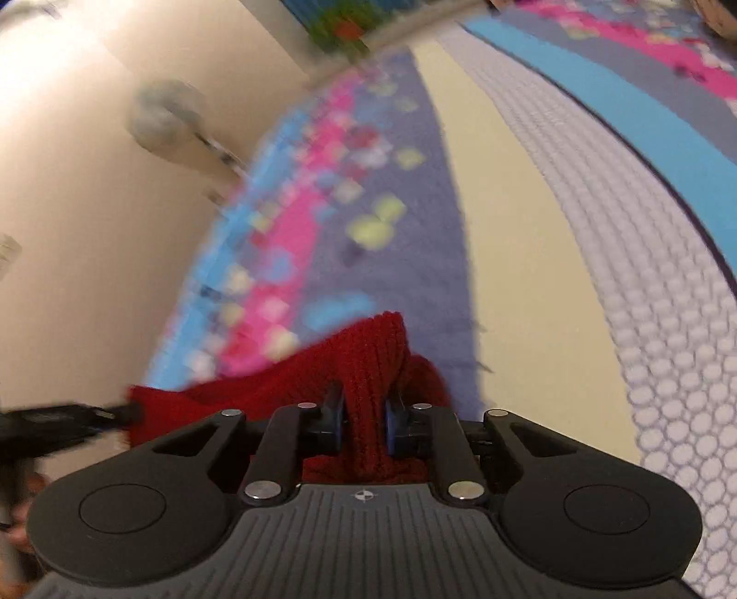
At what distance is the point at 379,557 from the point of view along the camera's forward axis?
0.04 meters

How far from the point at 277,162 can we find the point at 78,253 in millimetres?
961

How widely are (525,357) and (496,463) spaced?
0.495 feet

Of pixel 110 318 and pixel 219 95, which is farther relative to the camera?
pixel 219 95

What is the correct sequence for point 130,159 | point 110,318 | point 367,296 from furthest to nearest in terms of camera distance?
point 130,159 > point 110,318 > point 367,296

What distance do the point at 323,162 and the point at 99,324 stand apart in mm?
1120

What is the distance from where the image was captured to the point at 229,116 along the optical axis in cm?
157.4

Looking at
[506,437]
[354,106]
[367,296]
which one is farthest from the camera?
[354,106]

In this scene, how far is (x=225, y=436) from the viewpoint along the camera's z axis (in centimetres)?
7.5

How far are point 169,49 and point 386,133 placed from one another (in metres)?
1.65

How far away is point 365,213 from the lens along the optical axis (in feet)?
1.42

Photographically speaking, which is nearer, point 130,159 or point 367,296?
point 367,296

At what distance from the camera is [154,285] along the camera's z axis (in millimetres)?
1349

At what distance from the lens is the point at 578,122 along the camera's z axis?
0.991 feet

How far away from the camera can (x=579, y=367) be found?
0.591 feet

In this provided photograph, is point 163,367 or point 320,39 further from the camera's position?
point 320,39

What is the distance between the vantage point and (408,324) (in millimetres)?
284

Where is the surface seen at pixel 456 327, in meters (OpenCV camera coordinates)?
(0.070, 0.014, 0.254)

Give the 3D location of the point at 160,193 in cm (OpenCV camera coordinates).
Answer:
(-103.6, -58.8, 146.7)

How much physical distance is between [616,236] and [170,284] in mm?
1637

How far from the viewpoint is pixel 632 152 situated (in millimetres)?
236

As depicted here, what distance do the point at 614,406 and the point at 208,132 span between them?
205.5cm

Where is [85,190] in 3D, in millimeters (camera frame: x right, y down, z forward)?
(-1236, -529, 1092)
